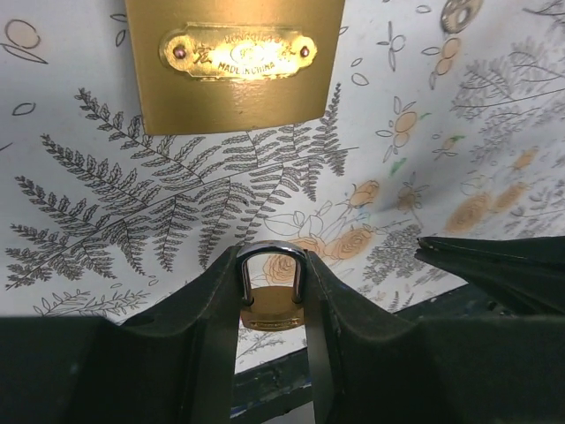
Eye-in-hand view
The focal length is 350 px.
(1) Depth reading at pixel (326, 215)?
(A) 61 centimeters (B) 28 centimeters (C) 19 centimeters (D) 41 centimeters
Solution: C
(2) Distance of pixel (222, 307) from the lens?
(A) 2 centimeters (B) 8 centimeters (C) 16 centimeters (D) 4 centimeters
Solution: B
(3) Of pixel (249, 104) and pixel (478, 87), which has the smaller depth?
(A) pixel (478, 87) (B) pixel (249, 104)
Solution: B
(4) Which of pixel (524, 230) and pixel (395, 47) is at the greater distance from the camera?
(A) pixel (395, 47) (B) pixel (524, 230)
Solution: B
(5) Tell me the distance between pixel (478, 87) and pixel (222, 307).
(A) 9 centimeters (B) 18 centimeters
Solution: B
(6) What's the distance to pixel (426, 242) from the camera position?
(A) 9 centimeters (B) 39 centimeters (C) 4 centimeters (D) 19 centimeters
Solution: D
